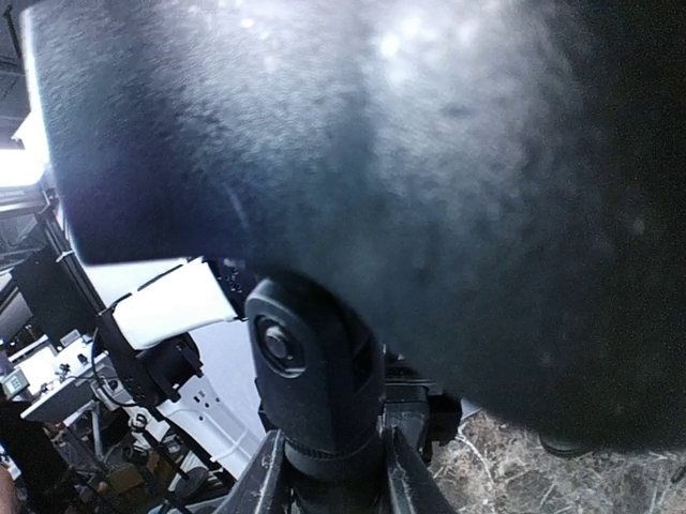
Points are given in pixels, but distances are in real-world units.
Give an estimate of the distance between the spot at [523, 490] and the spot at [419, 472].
approx. 44.4 centimeters

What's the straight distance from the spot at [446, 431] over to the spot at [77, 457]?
approx. 342.8 centimeters

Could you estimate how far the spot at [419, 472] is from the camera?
approx. 7.2 centimeters

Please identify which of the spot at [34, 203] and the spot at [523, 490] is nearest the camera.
the spot at [523, 490]

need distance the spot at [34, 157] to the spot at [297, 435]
approx. 73.1 centimeters

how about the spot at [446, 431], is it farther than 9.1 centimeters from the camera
yes

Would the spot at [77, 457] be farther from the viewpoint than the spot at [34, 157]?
yes

